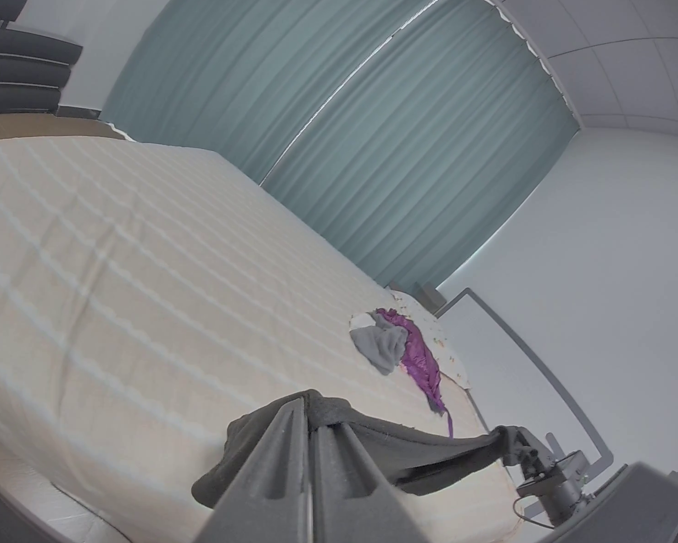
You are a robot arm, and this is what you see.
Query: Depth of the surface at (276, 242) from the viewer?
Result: 0.85 m
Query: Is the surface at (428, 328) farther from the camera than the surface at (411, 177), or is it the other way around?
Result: the surface at (411, 177)
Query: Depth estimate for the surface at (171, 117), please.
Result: 1.36 m
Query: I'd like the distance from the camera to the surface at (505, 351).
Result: 1.21 m
